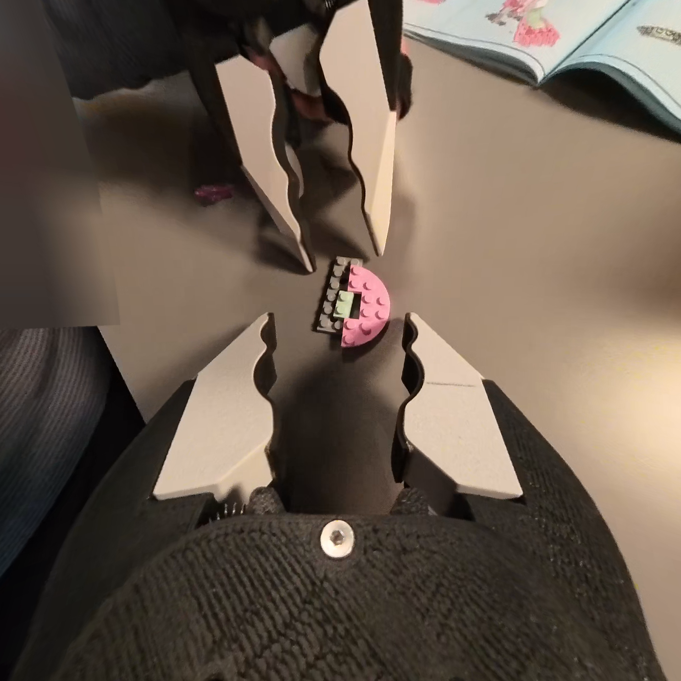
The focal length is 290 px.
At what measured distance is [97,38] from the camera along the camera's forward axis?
0.182m

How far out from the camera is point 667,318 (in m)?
0.137

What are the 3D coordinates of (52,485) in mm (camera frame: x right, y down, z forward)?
(-215, 108, 213)

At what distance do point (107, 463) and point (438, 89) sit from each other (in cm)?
38.9

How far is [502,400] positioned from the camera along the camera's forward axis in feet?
0.274

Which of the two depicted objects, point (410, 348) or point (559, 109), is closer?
point (410, 348)

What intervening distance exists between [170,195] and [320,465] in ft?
0.730

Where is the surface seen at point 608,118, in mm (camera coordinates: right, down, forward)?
(169, -140, 180)

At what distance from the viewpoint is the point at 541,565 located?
0.050m

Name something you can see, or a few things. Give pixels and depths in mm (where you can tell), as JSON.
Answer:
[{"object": "counter", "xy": [516, 258], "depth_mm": 159}, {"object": "pink half-round", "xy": [368, 309], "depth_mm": 154}, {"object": "open booklet", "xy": [575, 48]}]

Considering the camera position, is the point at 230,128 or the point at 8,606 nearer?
the point at 230,128

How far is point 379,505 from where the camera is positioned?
0.130 m

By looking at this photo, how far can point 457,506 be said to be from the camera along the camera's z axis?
0.208 feet

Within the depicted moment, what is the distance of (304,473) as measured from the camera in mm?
139

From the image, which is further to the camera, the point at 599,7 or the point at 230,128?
the point at 599,7

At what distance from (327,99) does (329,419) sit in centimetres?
15.9

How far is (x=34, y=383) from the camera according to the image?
20.5 cm

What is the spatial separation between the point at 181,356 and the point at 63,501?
0.545 ft
